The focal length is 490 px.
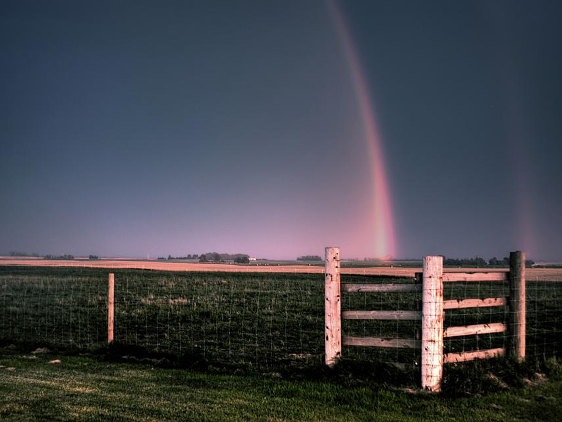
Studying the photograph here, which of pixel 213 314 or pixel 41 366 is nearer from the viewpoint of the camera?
pixel 41 366

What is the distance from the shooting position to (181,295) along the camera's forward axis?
29.3 m

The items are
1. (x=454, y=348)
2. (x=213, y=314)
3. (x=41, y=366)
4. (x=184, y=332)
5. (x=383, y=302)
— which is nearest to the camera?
(x=41, y=366)

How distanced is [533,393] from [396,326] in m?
10.4

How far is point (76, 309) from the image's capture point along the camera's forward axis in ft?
76.7

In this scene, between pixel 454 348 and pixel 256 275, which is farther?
pixel 256 275

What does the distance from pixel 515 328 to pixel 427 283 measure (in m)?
2.44

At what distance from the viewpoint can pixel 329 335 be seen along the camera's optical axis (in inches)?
358

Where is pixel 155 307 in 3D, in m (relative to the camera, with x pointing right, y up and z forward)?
(-6.05, -4.67, 23.28)

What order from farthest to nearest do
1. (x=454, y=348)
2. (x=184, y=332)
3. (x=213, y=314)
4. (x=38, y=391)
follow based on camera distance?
(x=213, y=314), (x=184, y=332), (x=454, y=348), (x=38, y=391)

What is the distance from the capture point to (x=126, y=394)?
7.82 meters

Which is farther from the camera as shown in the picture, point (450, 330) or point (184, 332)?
point (184, 332)

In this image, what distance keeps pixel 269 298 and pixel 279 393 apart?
68.8 ft

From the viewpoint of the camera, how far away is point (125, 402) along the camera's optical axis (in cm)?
734

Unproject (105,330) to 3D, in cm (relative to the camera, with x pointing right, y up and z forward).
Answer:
(-643, -437, 1763)

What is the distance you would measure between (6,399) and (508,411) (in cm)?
756

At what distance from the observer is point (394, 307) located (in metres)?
24.7

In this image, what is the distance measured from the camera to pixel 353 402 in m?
7.35

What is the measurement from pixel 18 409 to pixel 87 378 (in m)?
2.08

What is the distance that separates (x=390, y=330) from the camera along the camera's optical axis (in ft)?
56.0

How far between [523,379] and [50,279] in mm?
44488

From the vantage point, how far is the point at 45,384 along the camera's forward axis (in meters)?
8.48

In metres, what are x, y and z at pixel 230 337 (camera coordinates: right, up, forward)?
(-1.65, -4.11, 15.67)
